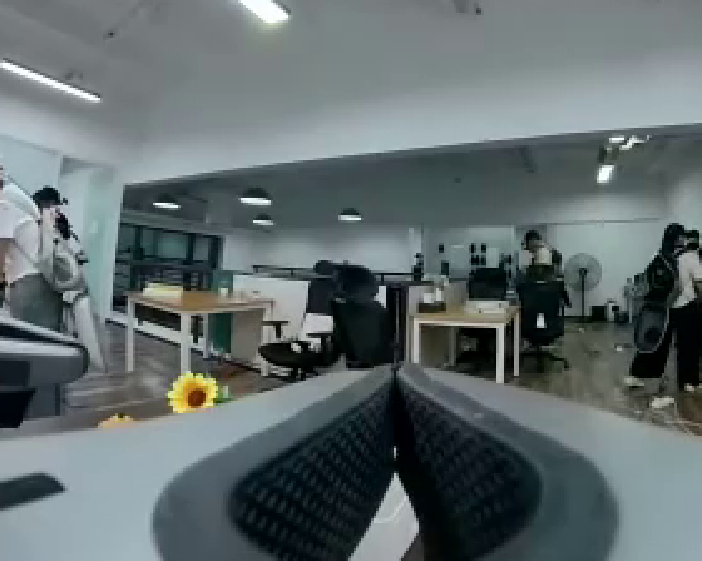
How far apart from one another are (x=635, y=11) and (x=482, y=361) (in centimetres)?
372.4

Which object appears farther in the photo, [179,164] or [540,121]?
[179,164]

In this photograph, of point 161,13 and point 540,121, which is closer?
point 540,121

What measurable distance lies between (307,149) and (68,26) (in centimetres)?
318.7

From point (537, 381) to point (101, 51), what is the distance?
20.042 feet

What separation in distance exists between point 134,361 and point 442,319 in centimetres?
307.4

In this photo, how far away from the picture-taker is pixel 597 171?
14.791ft

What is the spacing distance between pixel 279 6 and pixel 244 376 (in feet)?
10.29

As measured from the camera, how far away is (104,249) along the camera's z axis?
17.295ft

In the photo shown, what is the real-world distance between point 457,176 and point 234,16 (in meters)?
3.56

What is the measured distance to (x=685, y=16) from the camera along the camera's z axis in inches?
66.64

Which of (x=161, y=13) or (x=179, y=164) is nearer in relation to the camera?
(x=161, y=13)

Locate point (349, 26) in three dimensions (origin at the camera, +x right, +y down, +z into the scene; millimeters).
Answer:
(-70, -2436, 3142)

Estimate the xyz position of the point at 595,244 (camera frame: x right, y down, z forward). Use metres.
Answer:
(3.559, -0.394, 4.899)

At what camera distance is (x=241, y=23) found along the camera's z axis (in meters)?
3.20

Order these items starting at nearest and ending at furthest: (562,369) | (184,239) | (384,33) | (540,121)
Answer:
(540,121)
(384,33)
(562,369)
(184,239)

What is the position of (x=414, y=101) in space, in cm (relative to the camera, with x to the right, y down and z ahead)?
(51.6, -147.6, 287.5)

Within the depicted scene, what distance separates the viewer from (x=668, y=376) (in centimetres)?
295.3

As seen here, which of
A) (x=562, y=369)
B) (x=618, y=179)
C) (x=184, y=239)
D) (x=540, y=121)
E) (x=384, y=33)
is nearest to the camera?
(x=540, y=121)

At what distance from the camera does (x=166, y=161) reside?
15.179 ft

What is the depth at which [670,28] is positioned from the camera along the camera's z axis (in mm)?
1775

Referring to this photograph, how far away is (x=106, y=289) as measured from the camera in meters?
5.24

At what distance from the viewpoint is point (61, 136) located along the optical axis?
4212mm
